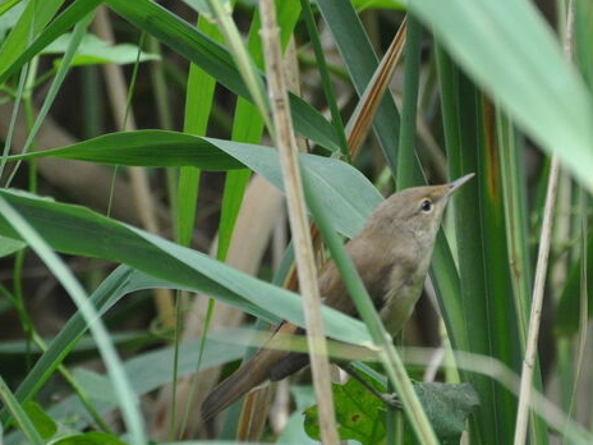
**Question:** The small brown bird located at (378,270) — depth?
**Answer:** The camera is 28.1 inches from the small brown bird located at (378,270).

**Question:** How far apart are the vertical plant stalk located at (531,325) and the curved blade of grass located at (211,156) in real space, point to point?
**Answer:** Around 4.6 inches.

**Question:** Measure how far the small brown bird located at (378,270) and pixel (506,395) are from each other.
**Answer:** 6.7 inches or so.

**Question:** Along the viewing direction, how far away is the vertical plant stalk located at (531,325)?
**Answer:** Roughly 20.7 inches.

**Question:** Estimate the distance that separates pixel (464,31) and pixel (502,164).
**Answer:** About 8.1 inches apart.

**Question:** Work out how far pixel (502,164) is from the camera's viewpoint.
**Answer:** About 21.6 inches.

